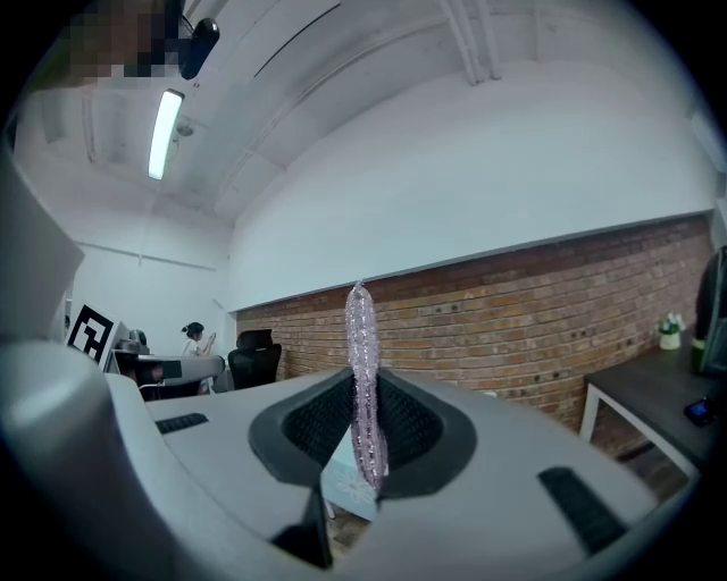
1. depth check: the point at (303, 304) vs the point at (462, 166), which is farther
The point at (303, 304) is the more distant one.
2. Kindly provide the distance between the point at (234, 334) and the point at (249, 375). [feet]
Close to 5.3 feet.
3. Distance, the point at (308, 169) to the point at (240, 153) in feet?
They're about 3.3 feet apart.
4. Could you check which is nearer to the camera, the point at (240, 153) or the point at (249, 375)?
Closer: the point at (249, 375)
